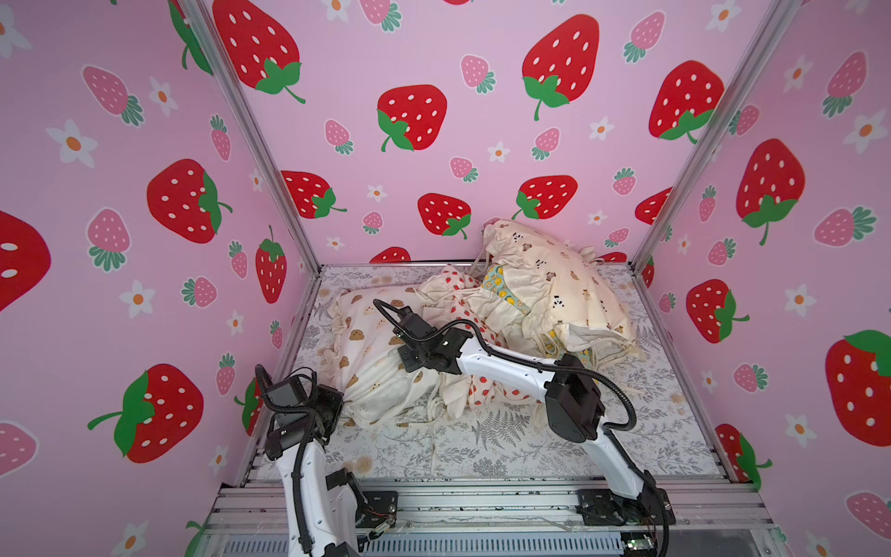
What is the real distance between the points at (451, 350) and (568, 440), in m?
0.255
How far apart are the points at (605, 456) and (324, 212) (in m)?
1.027
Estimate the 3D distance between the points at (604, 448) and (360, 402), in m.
0.548
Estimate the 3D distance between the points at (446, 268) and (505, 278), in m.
0.206
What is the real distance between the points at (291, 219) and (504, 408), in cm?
86.6
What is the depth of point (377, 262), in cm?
126.0
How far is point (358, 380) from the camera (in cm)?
83.5
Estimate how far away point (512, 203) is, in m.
1.099
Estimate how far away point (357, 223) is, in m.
1.145
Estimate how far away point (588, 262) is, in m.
1.222
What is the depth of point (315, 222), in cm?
112.5
